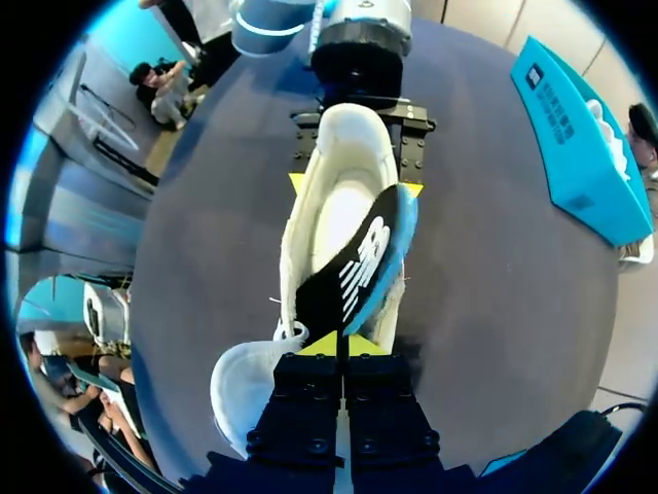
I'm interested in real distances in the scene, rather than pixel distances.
Going straight from point (489, 132) to point (403, 434) covers 35.9 cm.
The range from the camera to point (403, 434) is 4.8 cm.
The Euclidean distance from point (425, 291) to point (457, 394) measures 13.3 cm.
Along the camera's viewing axis, point (489, 132) is 23.1 cm out.
